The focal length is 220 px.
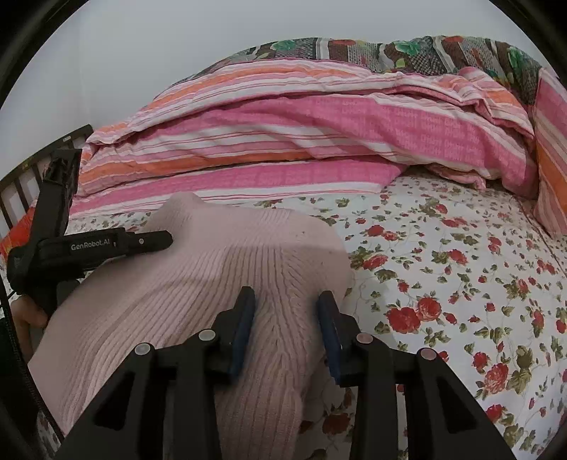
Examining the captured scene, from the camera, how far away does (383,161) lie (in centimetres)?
29.7

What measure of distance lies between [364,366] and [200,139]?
15.24 inches

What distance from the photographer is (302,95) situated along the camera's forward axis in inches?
10.53

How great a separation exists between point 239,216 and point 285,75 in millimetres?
251

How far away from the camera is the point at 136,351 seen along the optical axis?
6.1 centimetres

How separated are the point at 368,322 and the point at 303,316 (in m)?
0.046

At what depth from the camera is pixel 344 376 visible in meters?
0.063

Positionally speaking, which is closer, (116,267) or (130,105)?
(116,267)

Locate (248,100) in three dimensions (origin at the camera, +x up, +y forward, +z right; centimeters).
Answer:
(21.9, 28.7, -6.2)

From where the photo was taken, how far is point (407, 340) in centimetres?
10.5

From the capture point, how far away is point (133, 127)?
331mm

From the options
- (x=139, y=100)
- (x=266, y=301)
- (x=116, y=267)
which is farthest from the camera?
(x=139, y=100)

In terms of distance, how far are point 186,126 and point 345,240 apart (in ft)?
1.094

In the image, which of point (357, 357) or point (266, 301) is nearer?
point (357, 357)

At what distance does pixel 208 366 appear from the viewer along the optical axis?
2.51 inches

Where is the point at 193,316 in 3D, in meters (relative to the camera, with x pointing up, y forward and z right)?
(-0.044, 0.114, -0.055)

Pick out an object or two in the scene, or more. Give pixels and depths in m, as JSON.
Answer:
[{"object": "floral bed sheet", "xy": [443, 283], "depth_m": 0.136}, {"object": "pink ribbed sweater", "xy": [198, 283], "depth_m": 0.137}]

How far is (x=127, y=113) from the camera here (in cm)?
56.8
